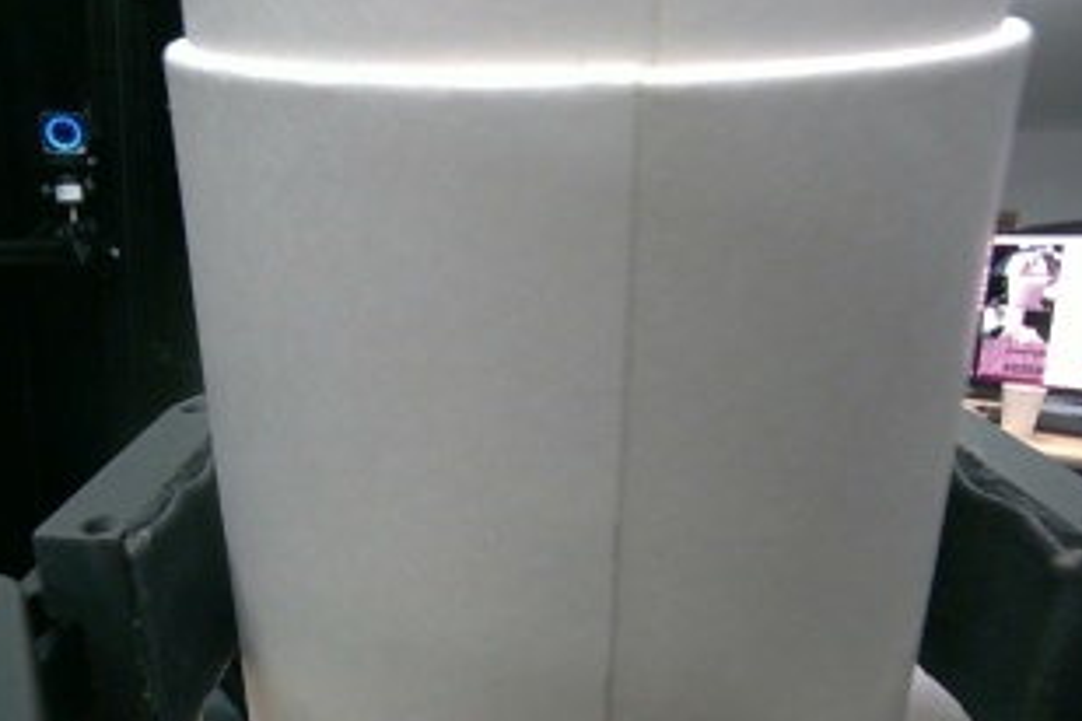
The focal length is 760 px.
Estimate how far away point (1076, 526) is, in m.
0.06
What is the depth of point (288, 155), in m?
0.05
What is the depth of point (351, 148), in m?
0.04
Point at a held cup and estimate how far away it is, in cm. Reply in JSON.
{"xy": [597, 421], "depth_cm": 4.8}
